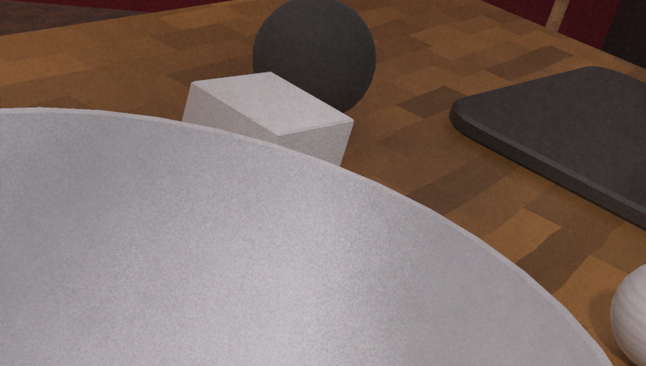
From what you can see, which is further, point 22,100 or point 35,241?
point 22,100

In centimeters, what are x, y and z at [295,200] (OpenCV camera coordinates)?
(-0.8, 0.5, 30.1)

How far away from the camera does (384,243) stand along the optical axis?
0.966ft

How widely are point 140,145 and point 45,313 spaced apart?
52mm

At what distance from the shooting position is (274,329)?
0.29 meters

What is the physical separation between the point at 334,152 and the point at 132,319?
9.5 centimetres

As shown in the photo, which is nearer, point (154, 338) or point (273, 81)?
point (154, 338)

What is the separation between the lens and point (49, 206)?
0.930ft

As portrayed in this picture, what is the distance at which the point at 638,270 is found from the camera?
0.37 meters

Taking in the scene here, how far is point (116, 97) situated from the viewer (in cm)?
45.9

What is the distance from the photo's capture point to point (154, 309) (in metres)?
0.29

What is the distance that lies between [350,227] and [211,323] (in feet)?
0.15

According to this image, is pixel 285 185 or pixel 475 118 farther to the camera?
pixel 475 118

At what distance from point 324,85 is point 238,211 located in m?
0.17

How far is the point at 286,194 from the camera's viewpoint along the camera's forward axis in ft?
0.99

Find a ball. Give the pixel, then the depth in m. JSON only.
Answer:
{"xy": [318, 50], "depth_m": 0.460}

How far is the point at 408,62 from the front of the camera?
0.62 m

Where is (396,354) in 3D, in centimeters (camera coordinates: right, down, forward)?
(2.0, 4.6, 28.5)
